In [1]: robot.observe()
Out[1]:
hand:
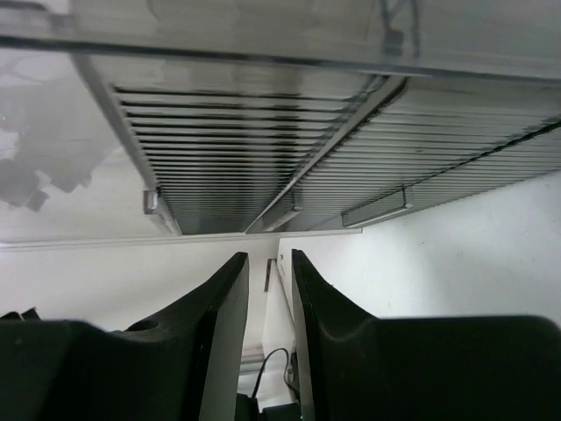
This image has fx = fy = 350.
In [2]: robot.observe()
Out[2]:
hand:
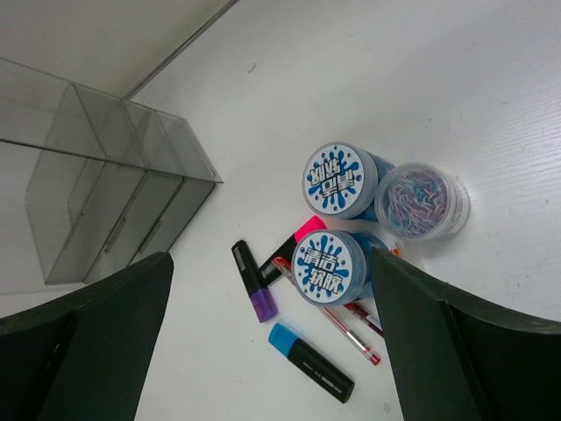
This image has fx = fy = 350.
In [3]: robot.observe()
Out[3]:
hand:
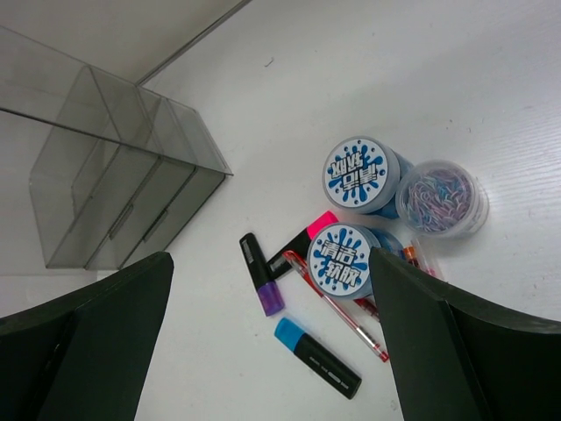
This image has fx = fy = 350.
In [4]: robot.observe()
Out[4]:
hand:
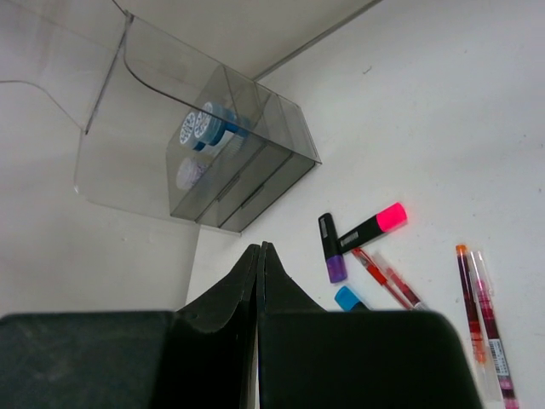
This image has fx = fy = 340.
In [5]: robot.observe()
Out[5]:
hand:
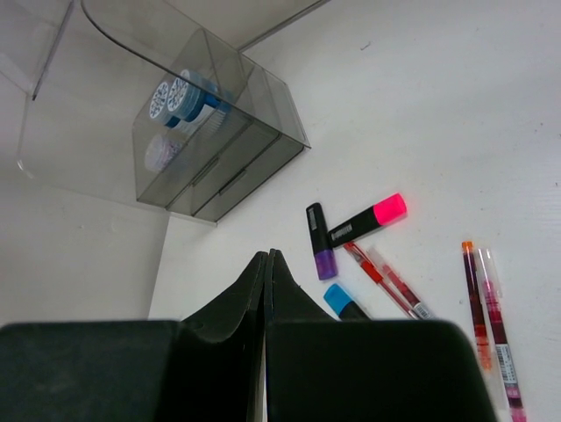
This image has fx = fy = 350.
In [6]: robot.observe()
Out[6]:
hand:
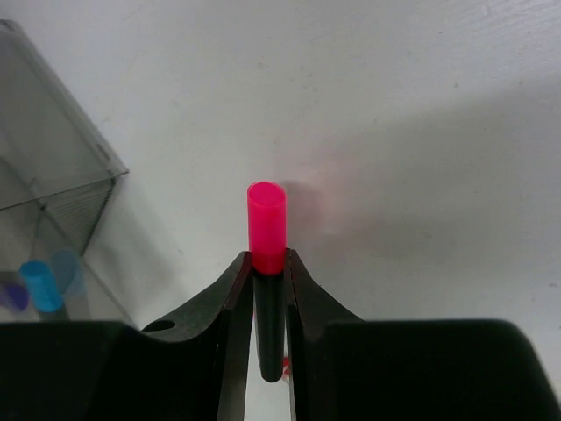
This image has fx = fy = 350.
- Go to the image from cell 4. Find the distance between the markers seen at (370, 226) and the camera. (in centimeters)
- 43.3 centimetres
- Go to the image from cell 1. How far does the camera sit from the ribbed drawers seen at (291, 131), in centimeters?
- 7.9 centimetres
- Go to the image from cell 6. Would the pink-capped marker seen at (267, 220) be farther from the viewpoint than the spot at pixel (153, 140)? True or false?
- false
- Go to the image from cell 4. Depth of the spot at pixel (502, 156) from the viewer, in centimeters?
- 34.1 centimetres
